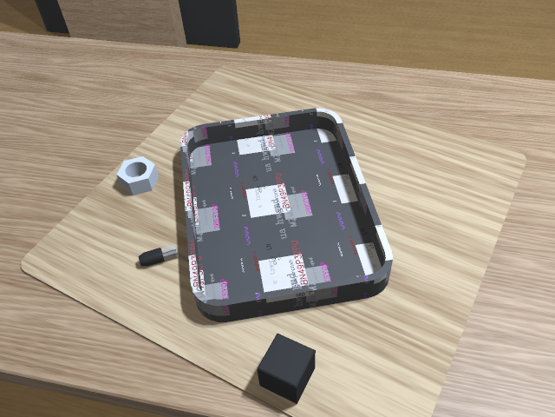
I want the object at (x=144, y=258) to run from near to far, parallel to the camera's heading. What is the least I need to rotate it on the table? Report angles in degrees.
74
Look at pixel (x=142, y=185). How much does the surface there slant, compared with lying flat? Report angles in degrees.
90
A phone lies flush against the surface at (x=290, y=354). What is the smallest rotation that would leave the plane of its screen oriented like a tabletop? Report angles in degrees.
0
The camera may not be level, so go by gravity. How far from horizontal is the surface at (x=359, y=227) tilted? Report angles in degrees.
0
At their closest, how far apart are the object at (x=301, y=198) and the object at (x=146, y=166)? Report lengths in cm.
3.2
